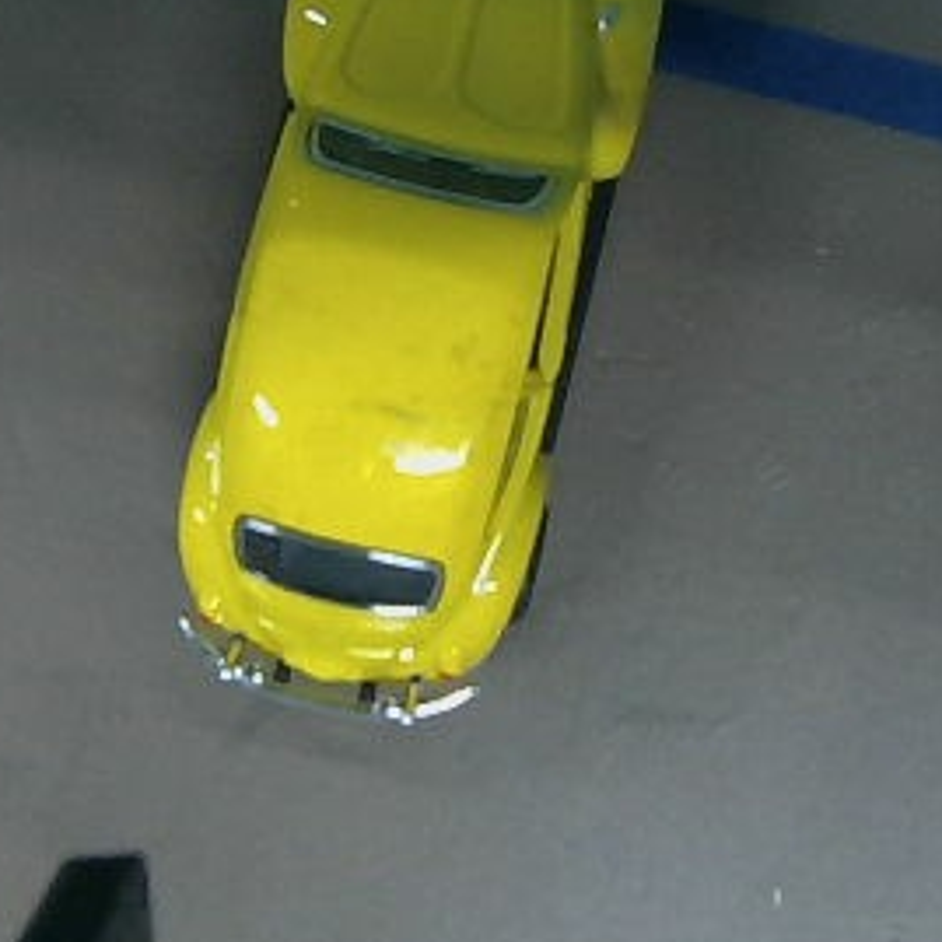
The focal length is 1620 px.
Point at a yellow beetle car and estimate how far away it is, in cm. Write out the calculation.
Pixel: (474, 15)
Edges: (250, 248), (577, 325)
Size in pixels = √((577 − 250)² + (325 − 248)²) = 336 px
Physical size ≈ 4.3 cm
Distance from the camera = focal length × physical size / size in pixels = 1620 × 4.3 / 336 = 20.7 cm
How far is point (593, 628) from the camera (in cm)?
23.1
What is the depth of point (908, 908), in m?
0.23
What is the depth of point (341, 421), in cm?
19.2
